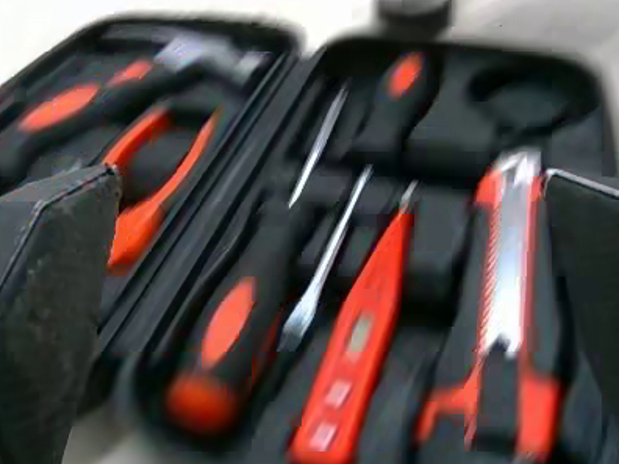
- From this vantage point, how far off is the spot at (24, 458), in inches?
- 2.6 inches.
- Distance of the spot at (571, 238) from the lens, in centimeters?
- About 9.1 centimeters.
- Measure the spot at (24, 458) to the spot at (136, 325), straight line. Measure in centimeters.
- About 12.6 centimeters.
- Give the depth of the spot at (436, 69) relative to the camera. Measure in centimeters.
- It's roughly 28.8 centimeters from the lens.
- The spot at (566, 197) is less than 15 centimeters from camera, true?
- yes
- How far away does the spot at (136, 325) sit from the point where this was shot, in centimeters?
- I'd say 18.9 centimeters.
